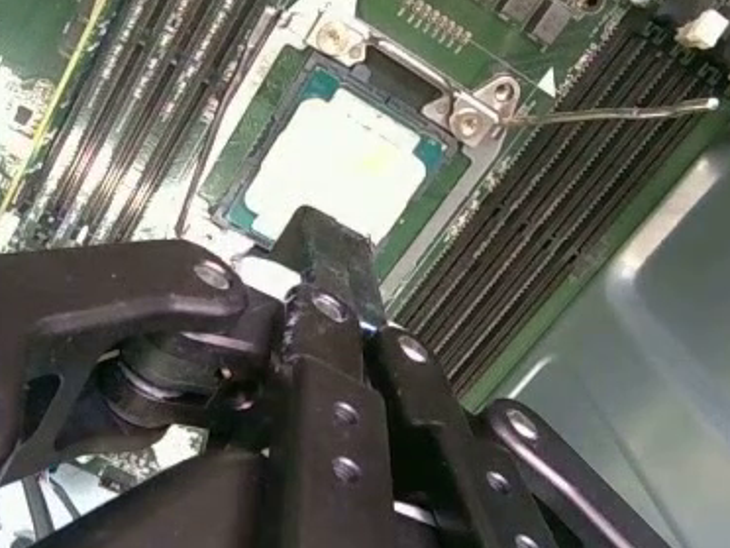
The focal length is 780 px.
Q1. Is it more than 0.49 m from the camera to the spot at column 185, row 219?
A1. no

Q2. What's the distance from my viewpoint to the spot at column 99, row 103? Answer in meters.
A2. It's about 0.217 m away.

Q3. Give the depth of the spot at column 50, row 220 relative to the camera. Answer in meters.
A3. The camera is 0.227 m from the spot at column 50, row 220.

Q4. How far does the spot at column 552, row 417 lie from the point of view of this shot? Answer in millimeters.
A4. 249 mm or so.

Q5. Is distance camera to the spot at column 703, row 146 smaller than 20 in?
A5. yes

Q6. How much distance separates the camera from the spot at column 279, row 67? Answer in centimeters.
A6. The depth is 22.1 cm.

